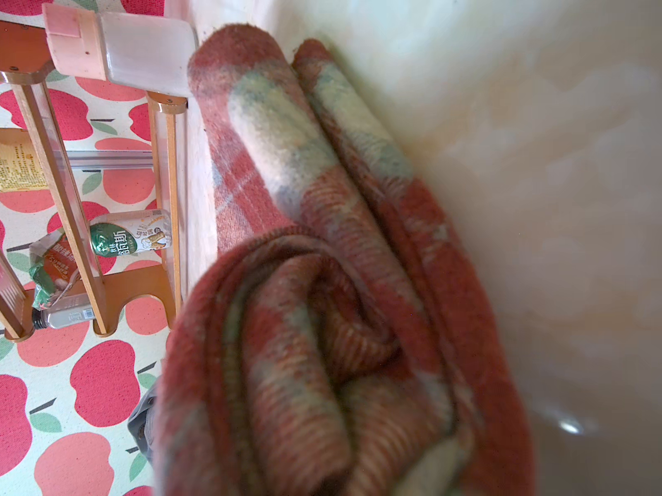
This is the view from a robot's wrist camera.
Between the point at (549,422) and the point at (634,188), the object deeper in the scene is the point at (549,422).
In camera coordinates, the point at (284,65) has a depth of 3.2 inches.
The camera is separated from the point at (507,120) by 2.6 inches.
The point at (257,110) appears at a camera distance of 2.9 inches.
The point at (82,276) appears at a camera distance of 17.2 inches.
The point at (15,69) is at a depth of 9.9 inches.
The straight-line distance between the point at (634,188) and the point at (15,69) is 17.8 inches.
